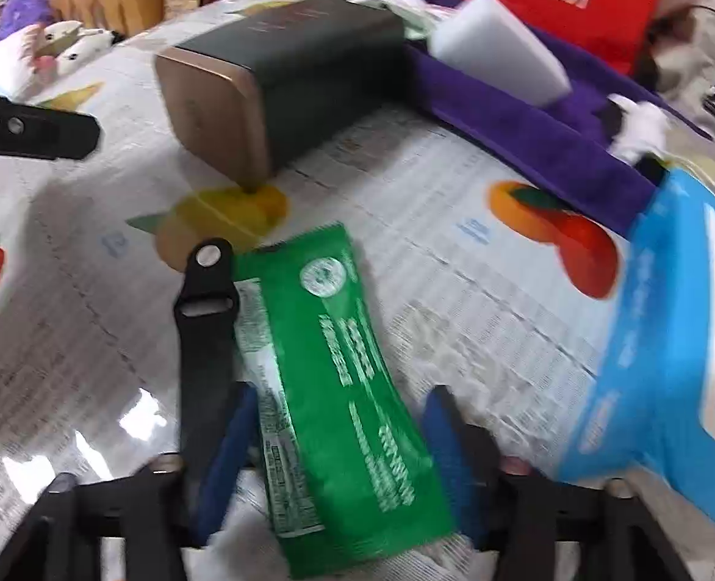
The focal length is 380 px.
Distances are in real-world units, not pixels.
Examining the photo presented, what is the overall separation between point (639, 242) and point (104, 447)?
252 millimetres

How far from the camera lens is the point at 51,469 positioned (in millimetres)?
96

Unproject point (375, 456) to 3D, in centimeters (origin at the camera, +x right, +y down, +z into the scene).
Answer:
(0.6, 5.1, 10.9)

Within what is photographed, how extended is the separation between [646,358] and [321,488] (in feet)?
0.361

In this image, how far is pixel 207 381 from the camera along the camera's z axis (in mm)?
117

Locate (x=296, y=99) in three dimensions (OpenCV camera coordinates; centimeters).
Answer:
(-2.6, -8.4, 14.9)

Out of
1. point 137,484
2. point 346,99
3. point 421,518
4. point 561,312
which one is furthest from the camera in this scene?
point 346,99

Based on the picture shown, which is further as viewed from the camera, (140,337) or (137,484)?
(140,337)

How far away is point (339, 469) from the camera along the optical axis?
0.107 meters

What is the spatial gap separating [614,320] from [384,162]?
0.457ft

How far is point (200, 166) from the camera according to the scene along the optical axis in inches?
7.12

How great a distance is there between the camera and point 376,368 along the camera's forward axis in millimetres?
124

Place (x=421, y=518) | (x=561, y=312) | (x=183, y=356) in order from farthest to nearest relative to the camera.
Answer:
1. (x=561, y=312)
2. (x=183, y=356)
3. (x=421, y=518)

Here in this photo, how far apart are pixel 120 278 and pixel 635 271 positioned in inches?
9.22

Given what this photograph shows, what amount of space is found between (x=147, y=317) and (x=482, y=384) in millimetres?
131

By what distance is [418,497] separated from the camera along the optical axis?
0.103 m

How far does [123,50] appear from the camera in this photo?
0.284 m

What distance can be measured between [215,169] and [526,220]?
162 mm

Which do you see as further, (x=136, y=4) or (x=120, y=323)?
(x=136, y=4)

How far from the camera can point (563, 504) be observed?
0.213ft

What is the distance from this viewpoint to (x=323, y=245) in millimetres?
151

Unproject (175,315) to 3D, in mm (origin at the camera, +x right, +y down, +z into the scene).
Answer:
(-69, 9, 131)

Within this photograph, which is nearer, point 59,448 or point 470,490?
point 470,490
